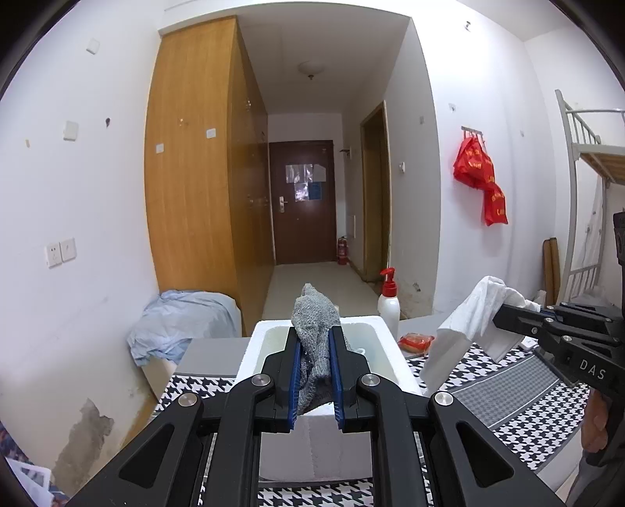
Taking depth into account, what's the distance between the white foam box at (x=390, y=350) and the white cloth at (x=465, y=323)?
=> I'd say 14.3 centimeters.
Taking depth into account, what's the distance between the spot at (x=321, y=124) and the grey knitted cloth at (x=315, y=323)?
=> I'd say 413.2 centimeters.
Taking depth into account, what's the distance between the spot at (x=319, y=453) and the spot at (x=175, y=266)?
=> I'd say 150.6 centimeters.
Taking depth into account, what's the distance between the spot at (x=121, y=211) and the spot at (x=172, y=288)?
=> I'd say 63.7 centimeters.
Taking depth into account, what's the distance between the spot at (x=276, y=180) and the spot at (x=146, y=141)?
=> I'd say 266.4 centimeters.
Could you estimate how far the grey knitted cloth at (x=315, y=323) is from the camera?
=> Roughly 12.0 centimeters.
